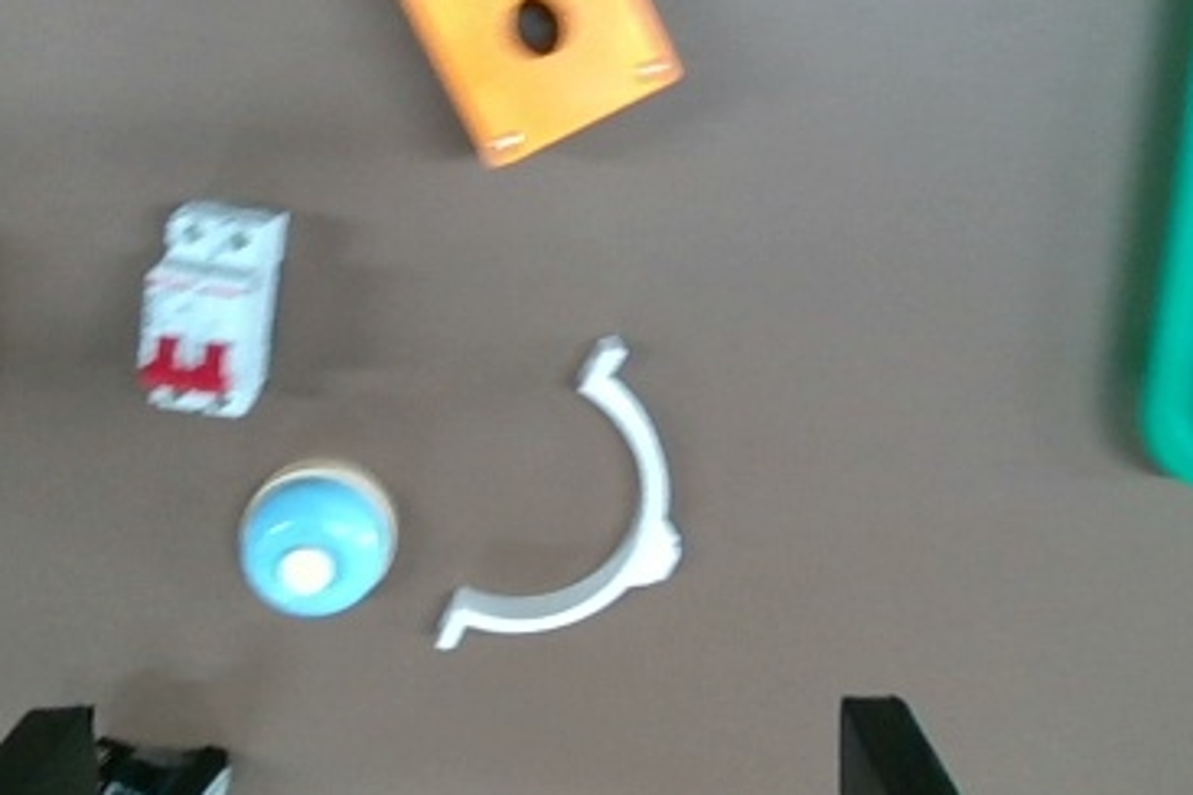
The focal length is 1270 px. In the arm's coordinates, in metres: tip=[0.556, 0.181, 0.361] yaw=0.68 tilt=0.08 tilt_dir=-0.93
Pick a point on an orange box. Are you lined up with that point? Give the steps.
Orange box: at (532, 14)
Going straight down, the gripper lands at: (518, 237)
Error right in the picture ≈ 0.008 m
Error up in the picture ≈ 0.091 m
Picture right, in the arm's axes = (cos(yaw), sin(yaw)) = (cos(0.68), sin(0.68)) = (0.778, 0.629)
Picture up, in the arm's axes = (-sin(yaw), cos(yaw)) = (-0.629, 0.778)
Move = error right × picture right + error up × picture up = 0.008 × (0.778, 0.629) + 0.091 × (-0.629, 0.778) = (-0.051, 0.076) m
Target = tip + move = (0.556, 0.181) + (-0.051, 0.076) = (0.505, 0.257) m
Length of the move = √((-0.051)² + 0.076²) = 0.092 m
Lined up (within 0.02 m)? 0.092 ≥ 0.02, so no
